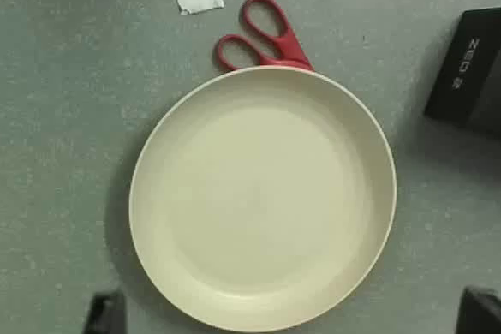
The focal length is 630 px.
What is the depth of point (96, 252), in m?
0.616
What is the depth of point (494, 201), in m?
0.636
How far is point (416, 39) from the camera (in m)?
0.584
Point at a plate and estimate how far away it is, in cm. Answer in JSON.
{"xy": [265, 181], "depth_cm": 60.5}
